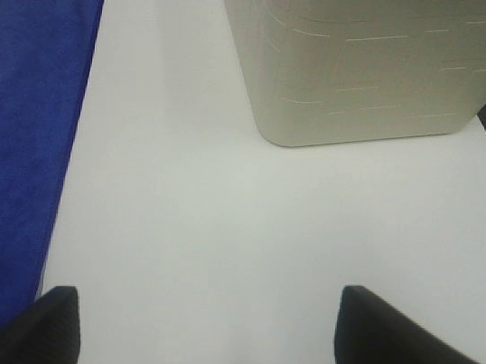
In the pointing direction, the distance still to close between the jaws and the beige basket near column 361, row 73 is 21.6 cm.
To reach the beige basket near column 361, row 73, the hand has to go right.
